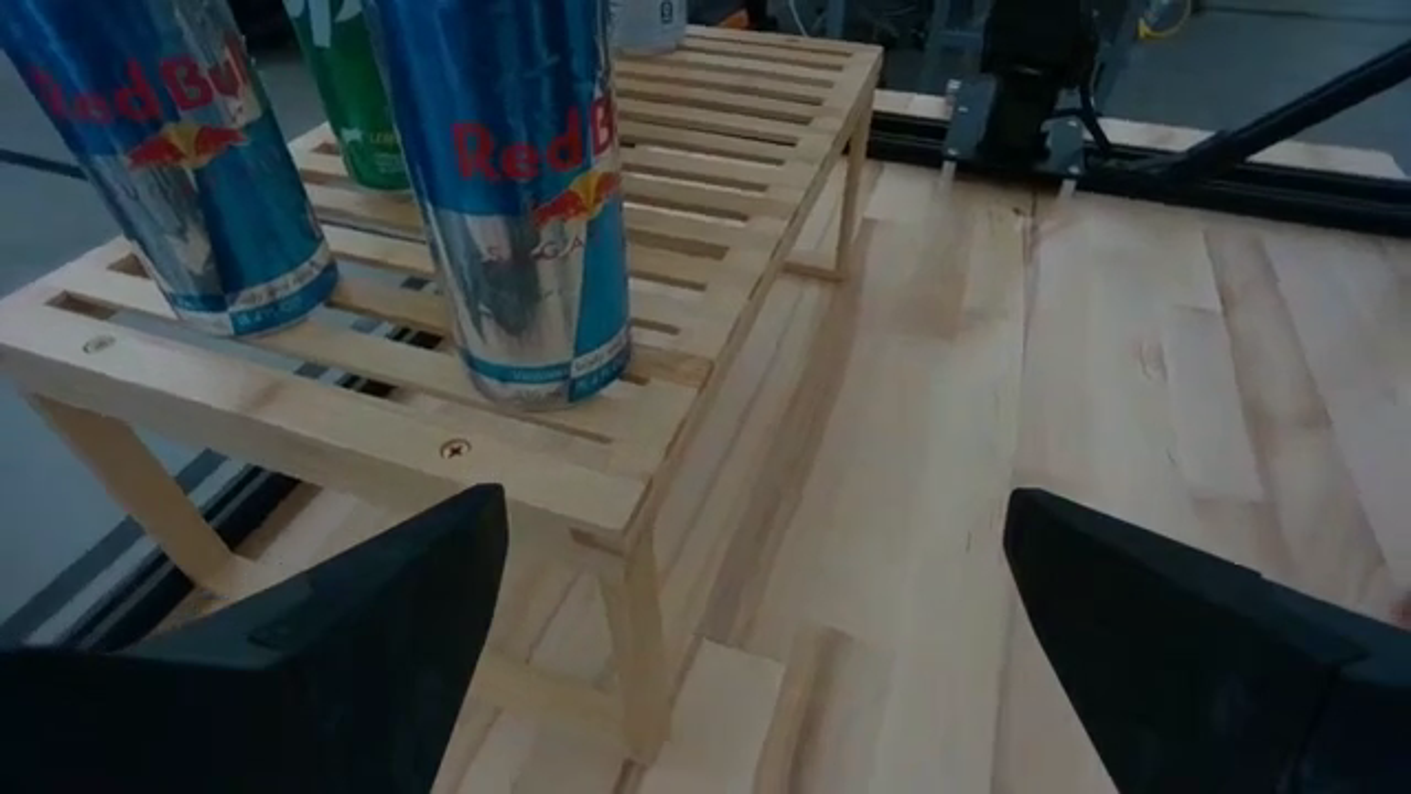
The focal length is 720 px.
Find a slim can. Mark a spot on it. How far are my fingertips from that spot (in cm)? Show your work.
Where the fingertips would meet: at (776, 529), depth ≈ 11.0 cm
Slim can: at (135, 67), depth ≈ 17.7 cm
Ahead = object depth - fingertip depth = 17.7 - 11.0 = 6.7 cm
Right of the fingertips ≈ -15.4 cm
Down from the fingertips ≈ -10.3 cm
Total distance = √(ahead² + right² + down²) = √(6.7² + (-15.4)² + (-10.3)²) = 19.7 cm
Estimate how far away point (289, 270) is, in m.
0.230
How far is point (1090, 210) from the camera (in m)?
0.636
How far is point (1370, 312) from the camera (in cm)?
52.7
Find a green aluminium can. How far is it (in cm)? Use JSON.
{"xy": [360, 135], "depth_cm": 27.6}
